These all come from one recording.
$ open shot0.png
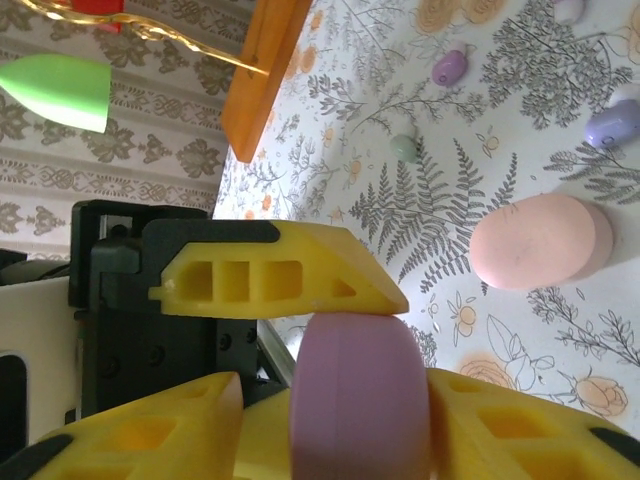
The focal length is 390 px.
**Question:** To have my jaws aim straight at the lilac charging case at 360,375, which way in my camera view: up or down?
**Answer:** Up.

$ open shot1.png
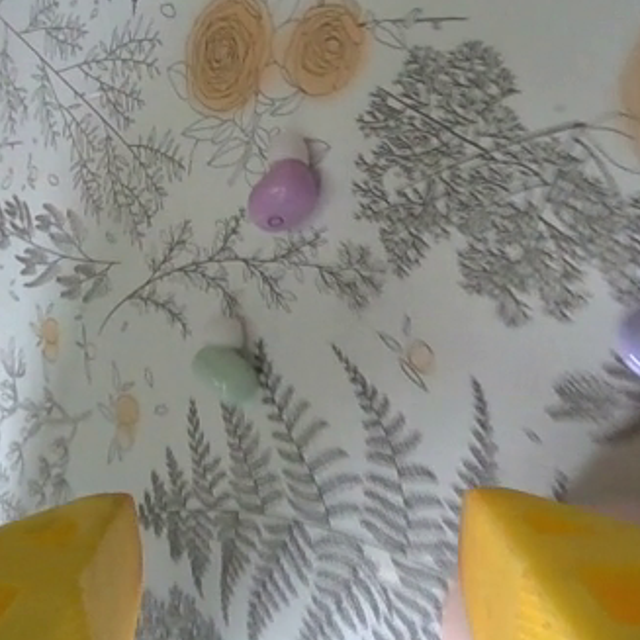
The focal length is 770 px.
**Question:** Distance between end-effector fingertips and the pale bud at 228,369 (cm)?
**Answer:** About 13.2 cm.

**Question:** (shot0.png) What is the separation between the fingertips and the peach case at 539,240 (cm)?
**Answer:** About 12.6 cm.

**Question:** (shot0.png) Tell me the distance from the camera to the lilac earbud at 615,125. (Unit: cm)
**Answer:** About 16.1 cm.

